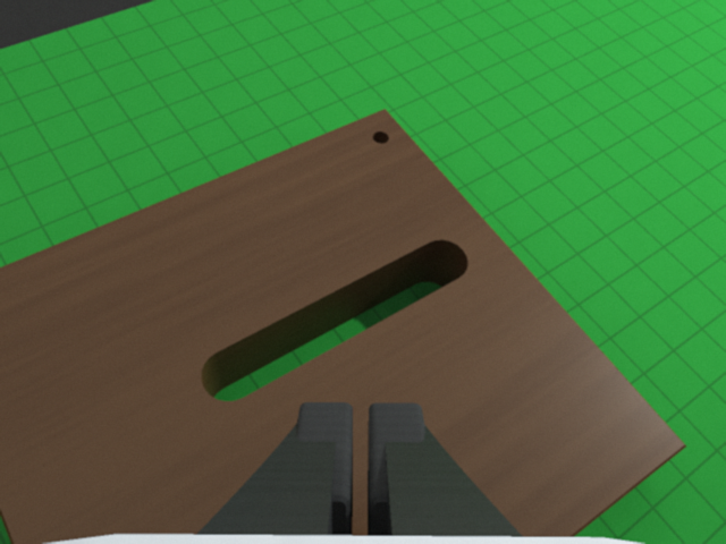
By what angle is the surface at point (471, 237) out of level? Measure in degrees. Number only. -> 0
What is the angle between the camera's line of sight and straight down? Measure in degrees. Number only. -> 33
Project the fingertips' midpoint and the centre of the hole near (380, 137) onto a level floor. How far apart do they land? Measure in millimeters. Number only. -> 92
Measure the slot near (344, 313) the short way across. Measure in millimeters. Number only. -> 11
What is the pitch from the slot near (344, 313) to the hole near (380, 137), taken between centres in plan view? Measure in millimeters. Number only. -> 53
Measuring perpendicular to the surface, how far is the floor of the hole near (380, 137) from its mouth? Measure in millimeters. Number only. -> 4
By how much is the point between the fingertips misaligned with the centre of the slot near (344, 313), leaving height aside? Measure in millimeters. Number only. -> 40
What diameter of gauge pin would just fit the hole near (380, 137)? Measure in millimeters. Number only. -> 4
